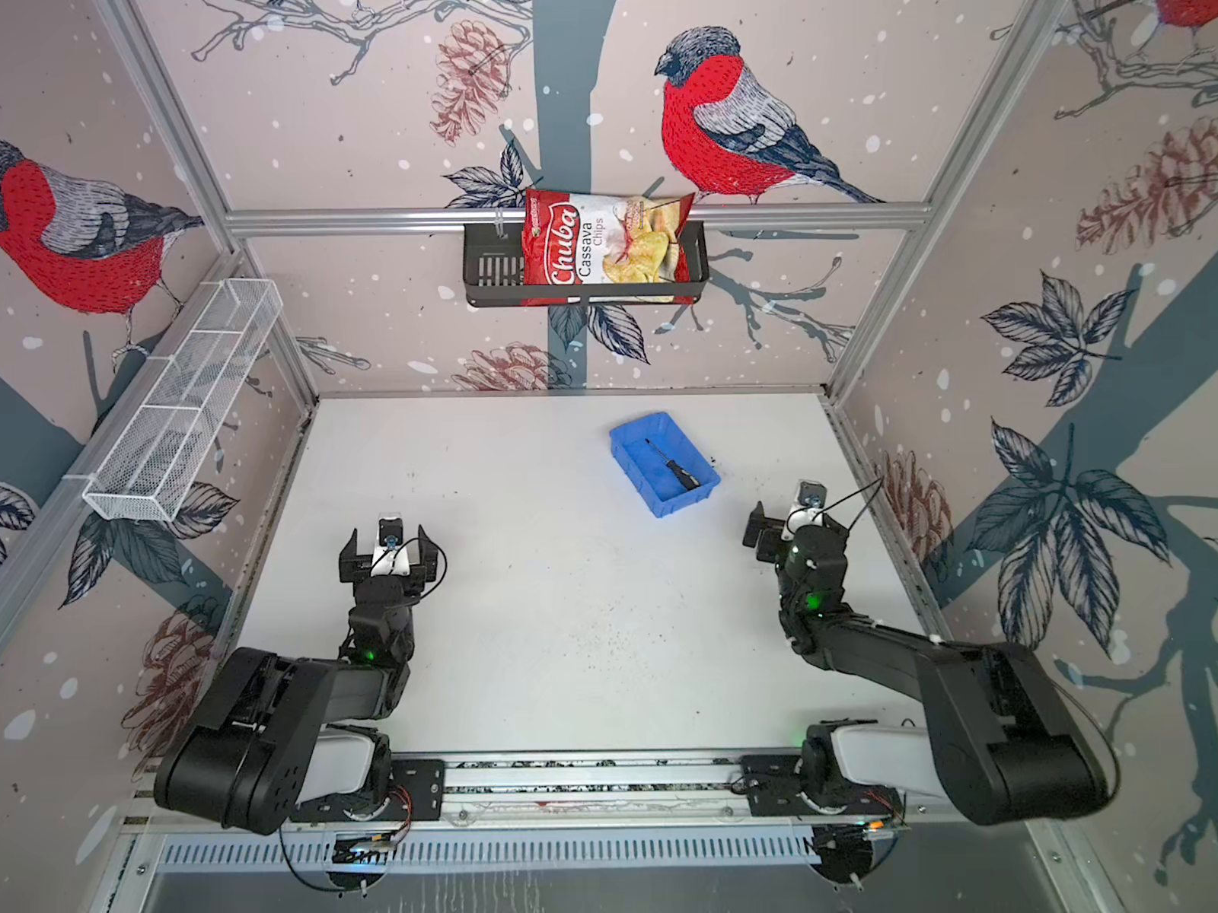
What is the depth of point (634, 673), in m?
0.850
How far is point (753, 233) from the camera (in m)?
1.004
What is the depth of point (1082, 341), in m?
0.685
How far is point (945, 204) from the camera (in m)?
0.906
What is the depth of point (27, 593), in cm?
56.4
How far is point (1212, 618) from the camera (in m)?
0.568
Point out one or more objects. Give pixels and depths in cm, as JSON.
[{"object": "black yellow handled screwdriver", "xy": [688, 481], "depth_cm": 105.3}, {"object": "blue plastic bin", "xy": [643, 447], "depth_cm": 112.6}, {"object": "red cassava chips bag", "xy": [568, 237], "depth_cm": 89.1}, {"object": "white wire mesh basket", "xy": [146, 475], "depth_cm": 70.8}]
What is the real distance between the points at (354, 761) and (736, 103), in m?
1.032
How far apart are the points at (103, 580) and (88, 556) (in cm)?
4.0
